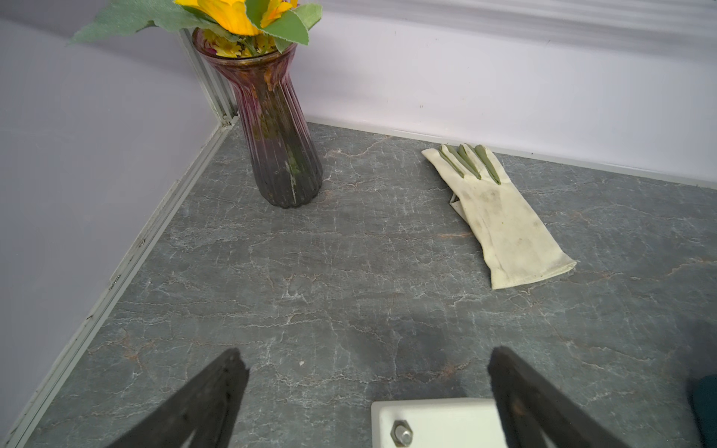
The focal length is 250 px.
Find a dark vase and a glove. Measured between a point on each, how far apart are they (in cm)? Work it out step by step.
Dark vase: at (285, 157), depth ≈ 33.3 cm
Glove: at (524, 257), depth ≈ 36.1 cm
Gap across the image ≈ 35.8 cm
Depth gap = 36.1 − 33.3 = 2.8 cm
Total distance = √(gap across the image² + depth gap²) = √(35.8² + 2.8²) = 35.9 cm
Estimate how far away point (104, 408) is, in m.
0.264
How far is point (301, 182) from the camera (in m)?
0.367
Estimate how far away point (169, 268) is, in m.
0.343
